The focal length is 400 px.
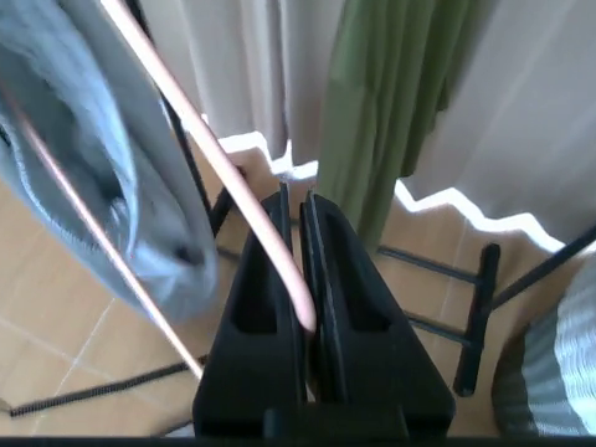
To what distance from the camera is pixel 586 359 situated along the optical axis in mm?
602

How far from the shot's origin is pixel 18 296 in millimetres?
1092

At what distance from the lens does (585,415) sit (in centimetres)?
60.5

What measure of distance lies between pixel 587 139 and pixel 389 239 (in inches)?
18.52

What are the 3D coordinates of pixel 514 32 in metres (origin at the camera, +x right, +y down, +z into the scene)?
(0.343, -0.304, 0.668)

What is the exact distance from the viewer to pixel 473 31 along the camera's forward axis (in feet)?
2.286

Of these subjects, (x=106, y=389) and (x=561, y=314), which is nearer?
(x=561, y=314)

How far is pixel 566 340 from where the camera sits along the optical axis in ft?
2.174

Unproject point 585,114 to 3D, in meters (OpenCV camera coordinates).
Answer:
(0.523, -0.199, 0.777)

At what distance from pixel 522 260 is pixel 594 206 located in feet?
0.654

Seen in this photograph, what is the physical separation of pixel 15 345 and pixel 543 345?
1238 millimetres

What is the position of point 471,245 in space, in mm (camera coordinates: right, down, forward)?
(447, 56, 1088)

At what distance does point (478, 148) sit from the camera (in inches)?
37.01

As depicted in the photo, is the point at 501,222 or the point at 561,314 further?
the point at 501,222

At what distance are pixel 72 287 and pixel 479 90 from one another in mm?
1116

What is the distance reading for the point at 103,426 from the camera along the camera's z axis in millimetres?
944

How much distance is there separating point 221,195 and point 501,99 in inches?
27.94

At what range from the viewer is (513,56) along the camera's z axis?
0.709m

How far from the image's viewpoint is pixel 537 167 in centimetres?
92.7

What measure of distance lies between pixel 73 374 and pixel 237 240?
0.550m

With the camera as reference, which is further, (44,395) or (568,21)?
(44,395)
